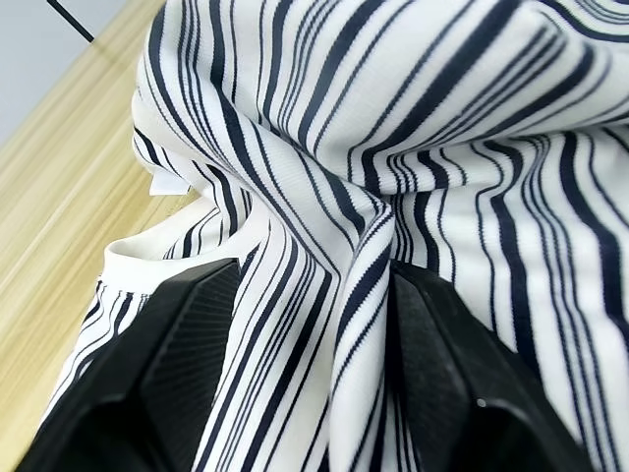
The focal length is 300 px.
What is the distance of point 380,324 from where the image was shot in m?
0.077

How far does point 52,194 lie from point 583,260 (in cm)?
34.7

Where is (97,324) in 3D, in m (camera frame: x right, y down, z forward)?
(-0.121, 0.040, 0.164)

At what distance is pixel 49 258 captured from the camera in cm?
21.2

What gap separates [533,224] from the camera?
0.294 ft

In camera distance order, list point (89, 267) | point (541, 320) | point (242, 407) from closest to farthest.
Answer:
point (541, 320)
point (242, 407)
point (89, 267)

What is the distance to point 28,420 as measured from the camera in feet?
0.510

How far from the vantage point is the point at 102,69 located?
0.340 meters

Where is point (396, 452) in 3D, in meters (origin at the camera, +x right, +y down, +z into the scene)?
(0.020, 0.049, 0.074)

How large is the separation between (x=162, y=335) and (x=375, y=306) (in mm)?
50

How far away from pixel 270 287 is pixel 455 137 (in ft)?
0.269

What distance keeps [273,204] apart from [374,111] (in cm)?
4.5

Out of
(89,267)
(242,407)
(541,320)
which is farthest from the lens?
(89,267)

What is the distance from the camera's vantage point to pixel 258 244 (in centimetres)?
13.5

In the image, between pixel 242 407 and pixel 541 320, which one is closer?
pixel 541 320

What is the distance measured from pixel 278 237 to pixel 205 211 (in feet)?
0.202

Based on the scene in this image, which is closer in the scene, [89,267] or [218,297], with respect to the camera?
[218,297]

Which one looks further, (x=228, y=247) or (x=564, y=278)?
(x=228, y=247)

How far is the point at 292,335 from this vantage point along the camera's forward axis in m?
0.110

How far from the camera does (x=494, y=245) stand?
8.9cm

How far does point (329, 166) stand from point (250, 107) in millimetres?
34

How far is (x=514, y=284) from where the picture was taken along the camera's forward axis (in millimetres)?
87

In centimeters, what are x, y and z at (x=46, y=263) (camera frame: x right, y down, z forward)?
(-19.2, 0.7, 21.1)
